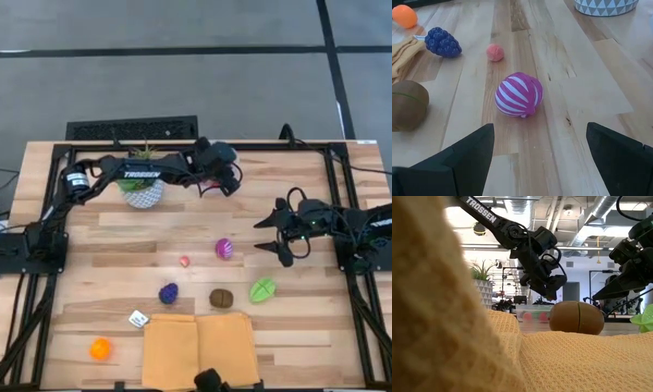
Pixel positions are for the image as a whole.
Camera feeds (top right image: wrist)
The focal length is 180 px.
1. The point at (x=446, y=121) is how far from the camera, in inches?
8.8 inches.
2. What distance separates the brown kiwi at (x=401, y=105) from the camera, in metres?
0.200 metres.
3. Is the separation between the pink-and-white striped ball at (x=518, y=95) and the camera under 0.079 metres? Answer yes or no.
No.
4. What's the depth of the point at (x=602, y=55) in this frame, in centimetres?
26.5 centimetres.
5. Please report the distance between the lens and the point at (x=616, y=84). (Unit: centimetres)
22.3 centimetres.
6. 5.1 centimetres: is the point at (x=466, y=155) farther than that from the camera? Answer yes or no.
Yes.
